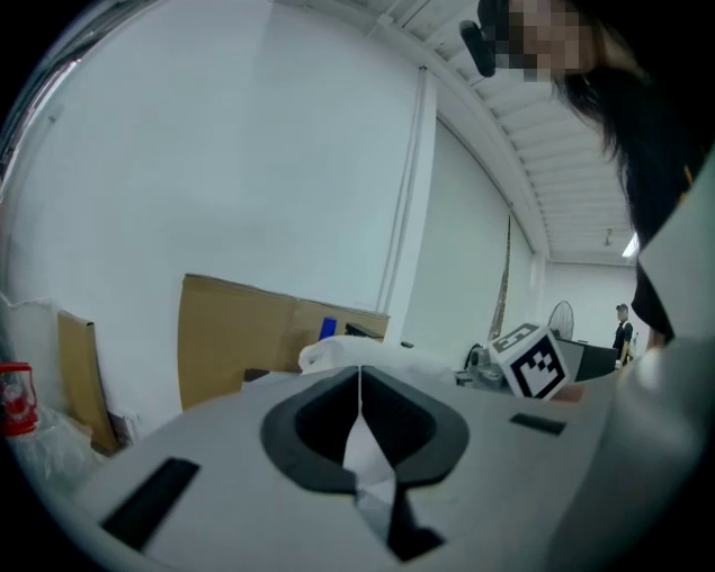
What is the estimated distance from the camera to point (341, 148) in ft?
1.555

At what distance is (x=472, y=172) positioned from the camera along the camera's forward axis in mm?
1157

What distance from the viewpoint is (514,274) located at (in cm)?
178.8

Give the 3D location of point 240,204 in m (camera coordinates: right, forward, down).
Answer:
(-0.305, 0.364, -0.212)

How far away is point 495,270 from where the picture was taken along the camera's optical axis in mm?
1484

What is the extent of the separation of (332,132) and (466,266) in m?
1.225

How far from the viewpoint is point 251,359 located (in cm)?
37.9

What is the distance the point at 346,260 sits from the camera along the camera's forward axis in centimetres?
51.8

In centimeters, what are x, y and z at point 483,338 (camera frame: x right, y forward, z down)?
(133.7, 151.7, 56.2)

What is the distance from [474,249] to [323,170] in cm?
130.7

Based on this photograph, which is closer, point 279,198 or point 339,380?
point 339,380

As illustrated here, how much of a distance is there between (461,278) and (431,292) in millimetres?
364

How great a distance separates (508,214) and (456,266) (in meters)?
1.553

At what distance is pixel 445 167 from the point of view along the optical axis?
0.972 metres

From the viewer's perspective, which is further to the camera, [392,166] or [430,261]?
[430,261]

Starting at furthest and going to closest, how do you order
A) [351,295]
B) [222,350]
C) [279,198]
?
1. [351,295]
2. [279,198]
3. [222,350]

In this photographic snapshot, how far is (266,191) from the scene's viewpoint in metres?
0.390

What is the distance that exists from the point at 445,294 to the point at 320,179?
0.996 meters

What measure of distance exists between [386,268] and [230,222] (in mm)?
495

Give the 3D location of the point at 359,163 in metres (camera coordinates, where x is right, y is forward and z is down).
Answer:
(0.008, 0.510, -0.424)

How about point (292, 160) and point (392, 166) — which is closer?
point (292, 160)

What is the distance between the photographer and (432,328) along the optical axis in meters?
1.029

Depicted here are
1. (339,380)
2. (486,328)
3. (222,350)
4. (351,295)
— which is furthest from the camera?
(486,328)
